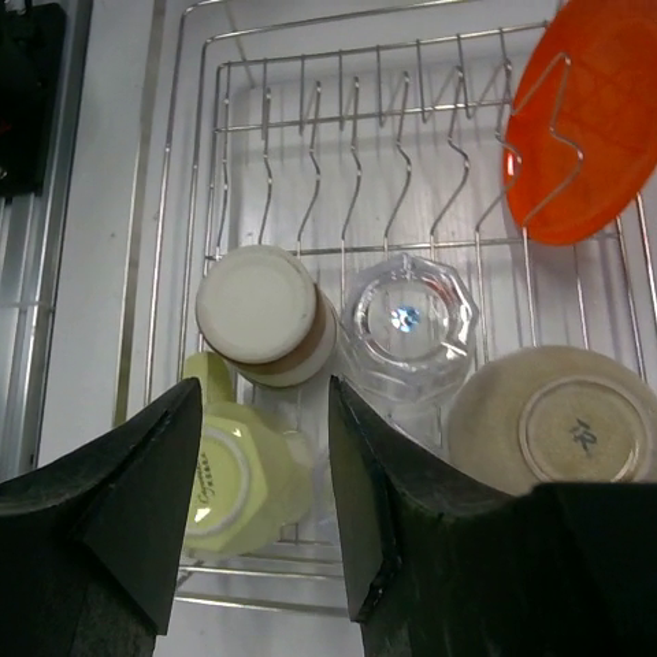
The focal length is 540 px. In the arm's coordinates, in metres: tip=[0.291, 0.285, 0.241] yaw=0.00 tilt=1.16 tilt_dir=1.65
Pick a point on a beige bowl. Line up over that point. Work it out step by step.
Beige bowl: at (546, 414)
Spot straight below the gripper: (341, 444)
Error right in the picture: about 0.109 m
Error up in the picture: about 0.008 m
Picture right, in the arm's axes = (cos(yaw), sin(yaw)) = (cos(0.00), sin(0.00)) = (1.000, 0.000)
Picture up, in the arm's axes = (-sin(yaw), cos(yaw)) = (0.000, 1.000)
Move = error right * picture right + error up * picture up = 0.109 * (1.000, 0.000) + 0.008 * (0.000, 1.000) = (0.109, 0.008) m
New position = tip + move = (0.291, 0.285) + (0.109, 0.008) = (0.400, 0.293) m
Distance to move = sqrt(0.109^2 + 0.008^2) = 0.109 m
Already lined up (within 0.02 m)? 0.109 >= 0.02, so no
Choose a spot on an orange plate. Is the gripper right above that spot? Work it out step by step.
Orange plate: at (624, 74)
Spot straight below the gripper: (341, 444)
Error right in the picture: about 0.164 m
Error up in the picture: about 0.181 m
Picture right, in the arm's axes = (cos(yaw), sin(yaw)) = (cos(0.00), sin(0.00)) = (1.000, 0.000)
Picture up, in the arm's axes = (-sin(yaw), cos(yaw)) = (0.000, 1.000)
Move = error right * picture right + error up * picture up = 0.164 * (1.000, 0.000) + 0.181 * (0.000, 1.000) = (0.164, 0.181) m
New position = tip + move = (0.291, 0.285) + (0.164, 0.181) = (0.455, 0.466) m
Distance to move = sqrt(0.164^2 + 0.181^2) = 0.244 m
Lined up (within 0.02 m)? 0.244 >= 0.02, so no
